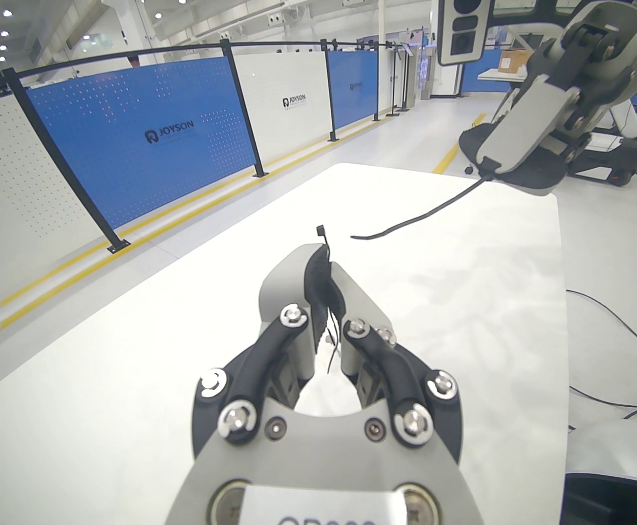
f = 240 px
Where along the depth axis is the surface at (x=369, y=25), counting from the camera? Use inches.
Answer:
about 162.2 inches
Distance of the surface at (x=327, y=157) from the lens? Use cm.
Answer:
about 280.6 centimetres
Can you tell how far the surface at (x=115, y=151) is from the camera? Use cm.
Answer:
about 148.3 centimetres
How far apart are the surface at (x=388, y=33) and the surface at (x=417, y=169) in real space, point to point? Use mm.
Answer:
about 3914 millimetres
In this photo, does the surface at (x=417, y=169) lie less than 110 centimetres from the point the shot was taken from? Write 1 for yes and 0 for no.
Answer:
0
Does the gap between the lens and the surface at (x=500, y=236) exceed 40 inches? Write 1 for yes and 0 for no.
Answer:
0
